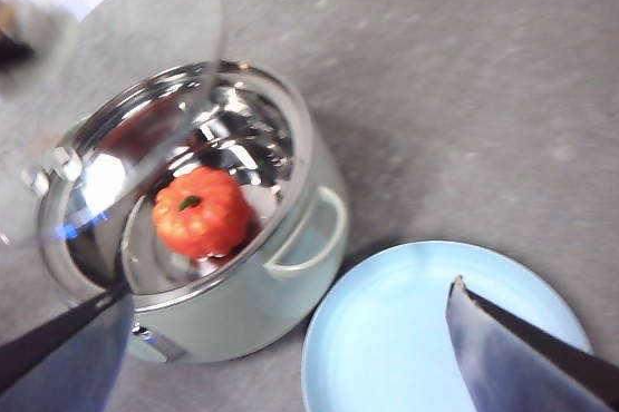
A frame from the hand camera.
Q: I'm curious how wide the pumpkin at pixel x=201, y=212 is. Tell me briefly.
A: 7.5cm wide.
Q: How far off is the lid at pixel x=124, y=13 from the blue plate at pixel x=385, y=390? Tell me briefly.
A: 69.3cm or so.
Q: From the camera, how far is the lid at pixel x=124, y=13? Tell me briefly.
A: Somewhere near 80.0cm.
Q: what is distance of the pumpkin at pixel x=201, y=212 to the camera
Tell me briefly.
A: It's about 39.9cm away.
